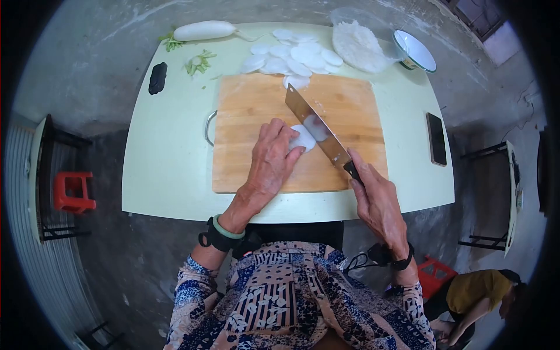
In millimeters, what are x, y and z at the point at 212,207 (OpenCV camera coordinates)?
(-136, 75, 350)

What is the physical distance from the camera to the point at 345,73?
0.407 meters

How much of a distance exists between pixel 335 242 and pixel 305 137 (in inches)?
15.06

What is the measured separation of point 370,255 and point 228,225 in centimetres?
29.0

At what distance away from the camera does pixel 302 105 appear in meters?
0.363

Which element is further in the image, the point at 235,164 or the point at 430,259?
the point at 430,259

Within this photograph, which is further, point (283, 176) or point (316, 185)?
point (316, 185)

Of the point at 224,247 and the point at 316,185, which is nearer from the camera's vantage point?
the point at 224,247

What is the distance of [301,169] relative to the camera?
0.353 meters

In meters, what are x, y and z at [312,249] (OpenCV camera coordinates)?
(0.097, 0.219, 0.465)

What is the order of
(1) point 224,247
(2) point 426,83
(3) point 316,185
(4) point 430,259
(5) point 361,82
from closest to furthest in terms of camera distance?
(1) point 224,247 → (3) point 316,185 → (5) point 361,82 → (2) point 426,83 → (4) point 430,259

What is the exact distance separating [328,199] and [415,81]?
1.794ft

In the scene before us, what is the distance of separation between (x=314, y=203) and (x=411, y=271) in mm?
275

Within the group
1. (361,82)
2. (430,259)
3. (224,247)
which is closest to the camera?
(224,247)

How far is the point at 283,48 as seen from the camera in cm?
39.4

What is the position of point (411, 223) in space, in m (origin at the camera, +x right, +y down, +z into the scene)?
(1.088, 0.425, 1.122)

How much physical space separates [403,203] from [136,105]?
0.757 meters

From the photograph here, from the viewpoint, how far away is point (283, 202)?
356mm

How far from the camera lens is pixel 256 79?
37.6 cm

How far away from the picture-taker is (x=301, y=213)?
352mm

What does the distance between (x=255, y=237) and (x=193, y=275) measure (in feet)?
0.485

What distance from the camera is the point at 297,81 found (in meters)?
0.367

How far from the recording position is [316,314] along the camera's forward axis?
16.4 cm
